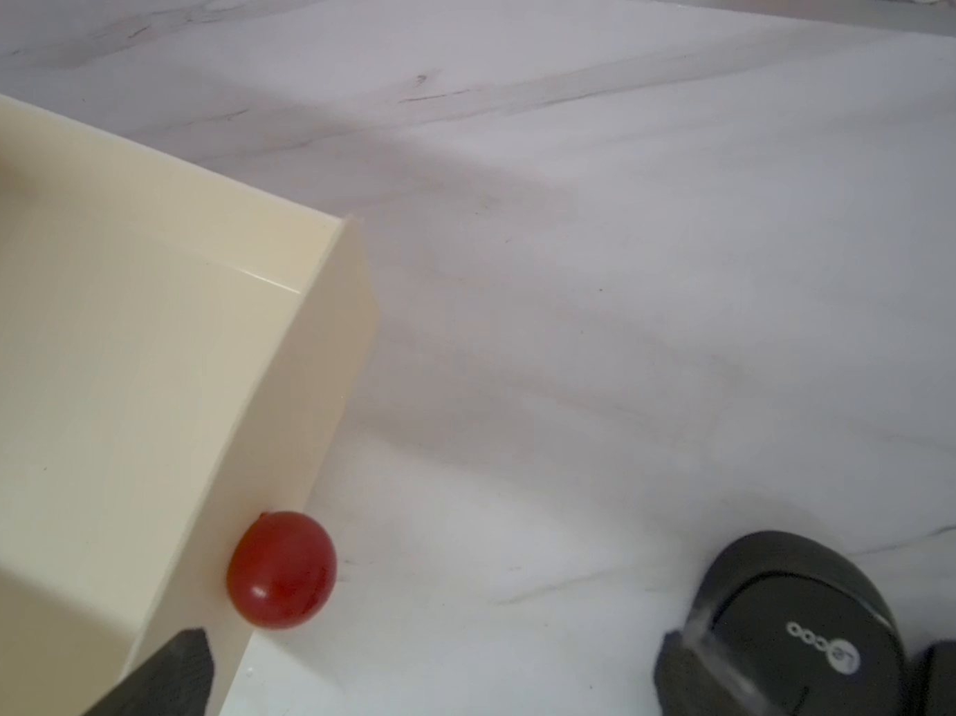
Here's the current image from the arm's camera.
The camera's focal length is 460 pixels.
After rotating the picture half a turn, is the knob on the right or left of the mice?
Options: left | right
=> right
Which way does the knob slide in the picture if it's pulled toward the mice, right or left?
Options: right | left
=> right
